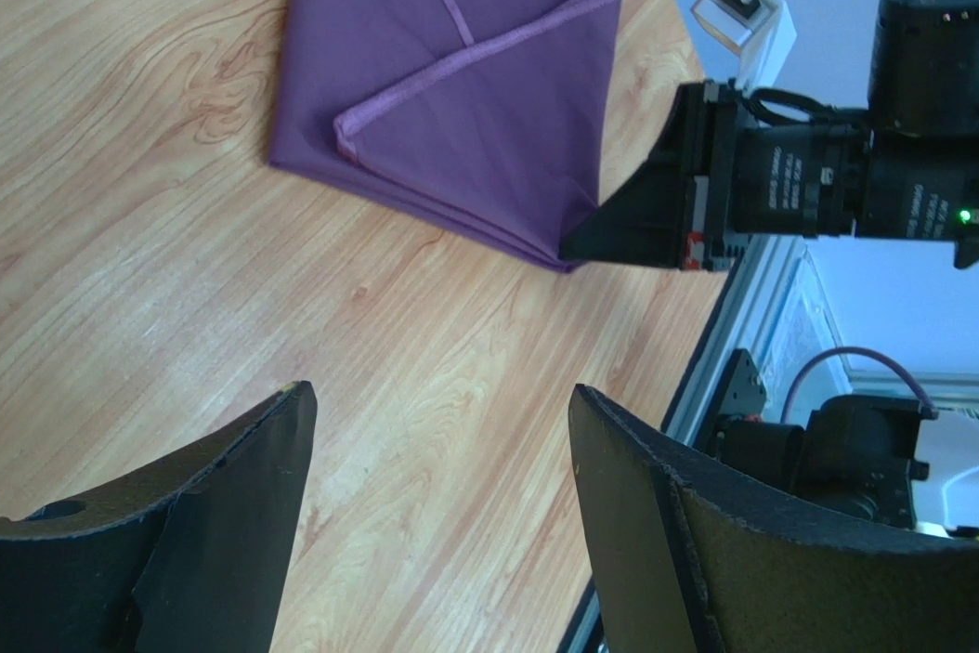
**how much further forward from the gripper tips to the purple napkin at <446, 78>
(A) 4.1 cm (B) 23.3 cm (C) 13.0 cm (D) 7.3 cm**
B

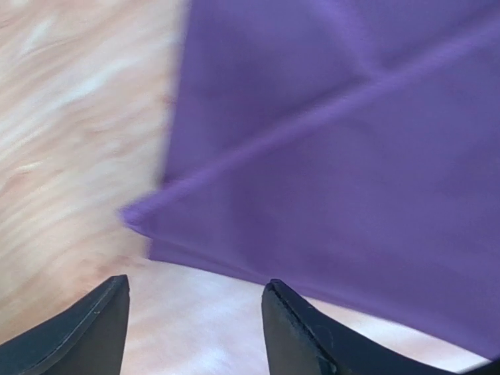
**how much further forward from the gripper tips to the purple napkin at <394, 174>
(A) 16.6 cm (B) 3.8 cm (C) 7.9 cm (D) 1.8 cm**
C

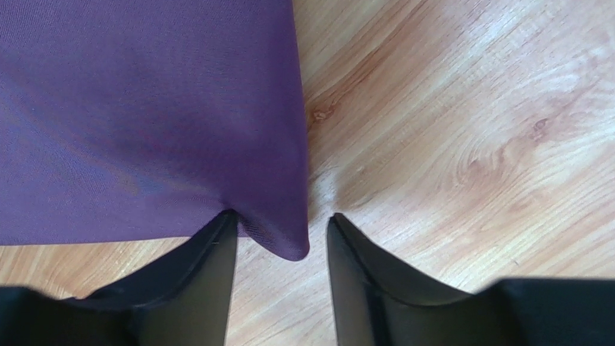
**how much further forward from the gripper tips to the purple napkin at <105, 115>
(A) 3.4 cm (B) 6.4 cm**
A

